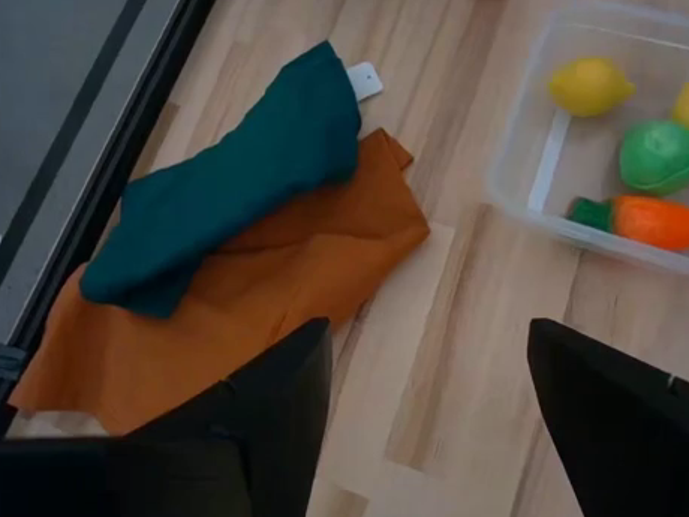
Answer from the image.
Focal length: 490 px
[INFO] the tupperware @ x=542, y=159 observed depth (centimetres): 36.9
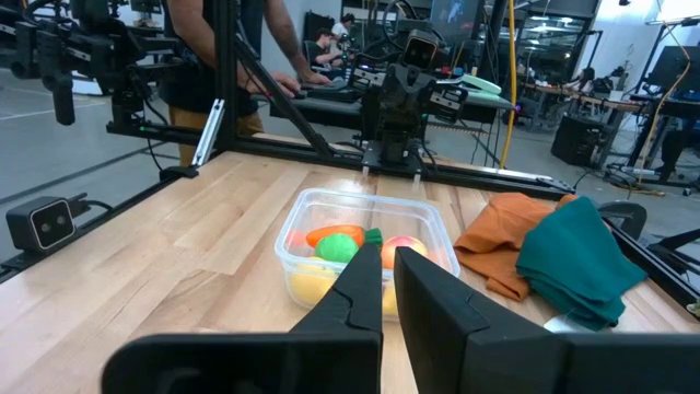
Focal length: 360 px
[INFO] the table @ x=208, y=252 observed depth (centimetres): 41.4
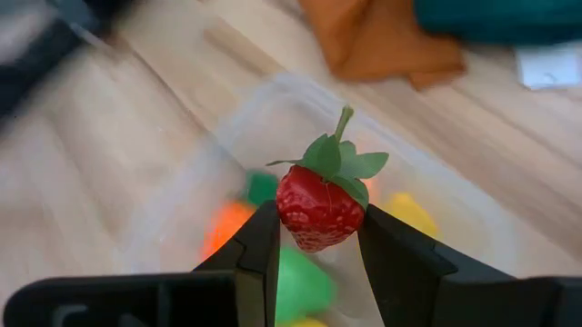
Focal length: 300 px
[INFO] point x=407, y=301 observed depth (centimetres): 7.3
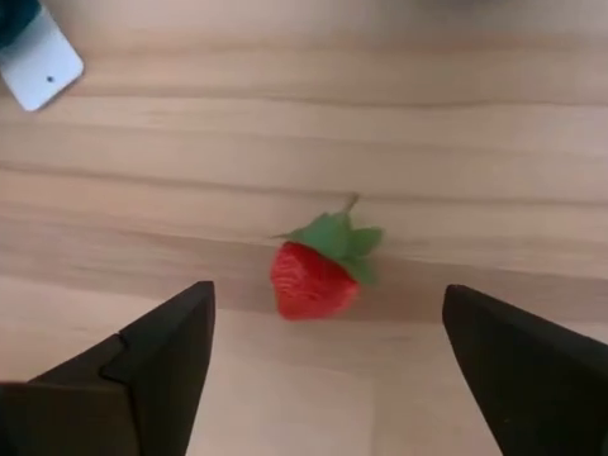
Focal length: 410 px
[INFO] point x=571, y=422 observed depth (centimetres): 6.9
